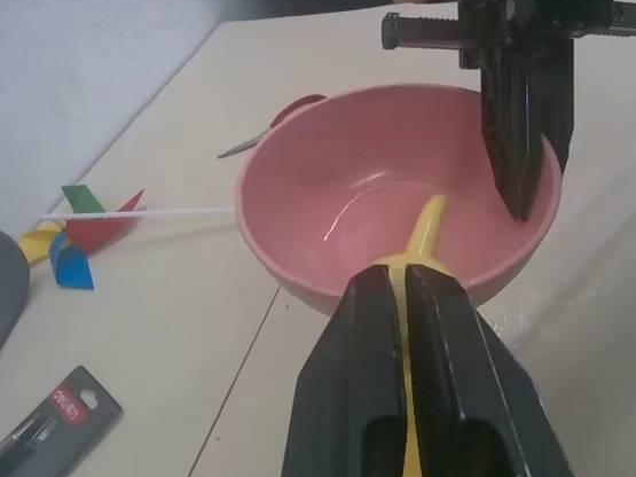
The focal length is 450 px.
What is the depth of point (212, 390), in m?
0.31
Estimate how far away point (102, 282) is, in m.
0.41
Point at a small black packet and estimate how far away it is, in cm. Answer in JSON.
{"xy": [39, 453], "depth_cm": 30.4}
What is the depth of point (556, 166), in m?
0.16
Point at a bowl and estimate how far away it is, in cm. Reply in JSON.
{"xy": [335, 187], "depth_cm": 22.2}
